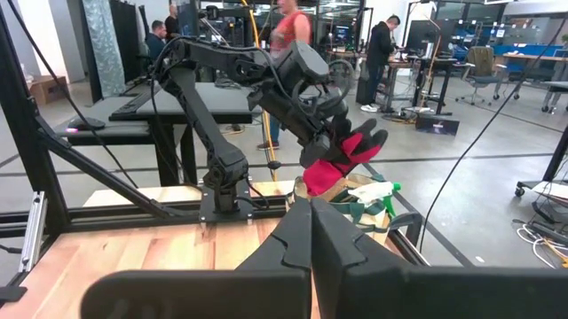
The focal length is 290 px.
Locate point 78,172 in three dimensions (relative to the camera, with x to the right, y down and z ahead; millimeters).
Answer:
(-1900, 107, 2666)

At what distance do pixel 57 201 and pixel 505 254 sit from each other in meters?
2.389

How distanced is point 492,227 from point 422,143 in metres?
1.762

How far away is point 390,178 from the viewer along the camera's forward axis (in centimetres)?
282.2

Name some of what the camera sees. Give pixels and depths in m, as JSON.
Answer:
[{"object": "green-and-white spray bottle", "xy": [376, 190], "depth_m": 0.530}]

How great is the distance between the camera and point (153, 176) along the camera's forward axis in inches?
104.56

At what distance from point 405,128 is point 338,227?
15.365ft

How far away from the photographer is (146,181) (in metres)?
2.581

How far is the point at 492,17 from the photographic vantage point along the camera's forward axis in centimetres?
543.0

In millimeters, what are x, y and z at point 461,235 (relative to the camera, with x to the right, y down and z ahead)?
(1289, 534, 2044)

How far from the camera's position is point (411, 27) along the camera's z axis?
14.782 feet

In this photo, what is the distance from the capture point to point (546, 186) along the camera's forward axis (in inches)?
93.92

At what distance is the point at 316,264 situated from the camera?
8.7cm

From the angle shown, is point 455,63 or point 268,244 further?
point 455,63

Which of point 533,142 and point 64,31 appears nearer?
point 533,142

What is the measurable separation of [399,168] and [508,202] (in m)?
0.962

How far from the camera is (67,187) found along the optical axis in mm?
2416

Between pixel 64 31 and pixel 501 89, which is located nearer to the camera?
pixel 64 31
